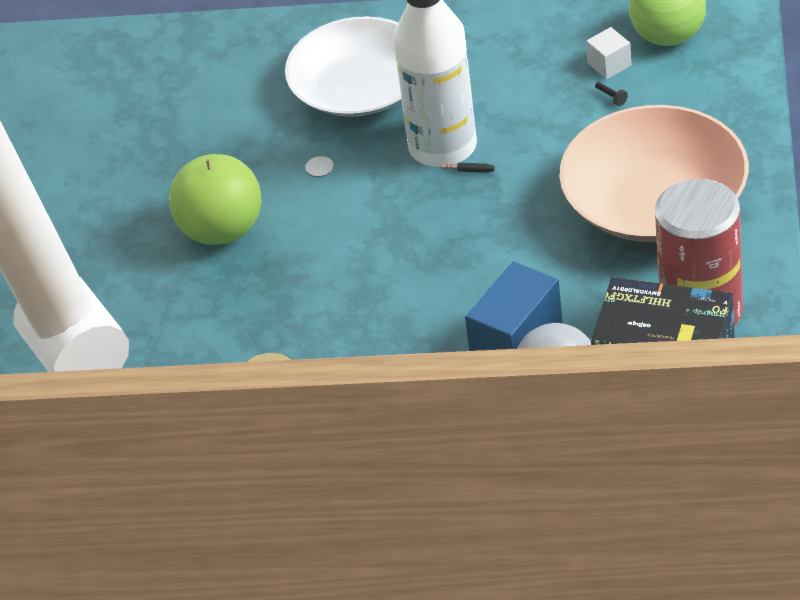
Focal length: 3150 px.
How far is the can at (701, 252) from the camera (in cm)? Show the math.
True size ≈ 6.5 cm
Edges: (657, 254), (740, 251)
Apparent size = √((740 − 657)² + (254 − 251)²) = 83 px
Distance from the camera = focal length × true size / apparent size = 3150 × 6.5 / 83 = 246.7 cm
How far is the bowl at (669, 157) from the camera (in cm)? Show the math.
True size ≈ 14.7 cm
Edges: (575, 208), (726, 127)
Apparent size = √((726 − 575)² + (208 − 127)²) = 171 px
Distance from the camera = focal length × true size / apparent size = 3150 × 14.7 / 171 = 270.8 cm
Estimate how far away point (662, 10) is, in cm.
272.1
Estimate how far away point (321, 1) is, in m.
4.228
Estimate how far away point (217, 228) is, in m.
2.608
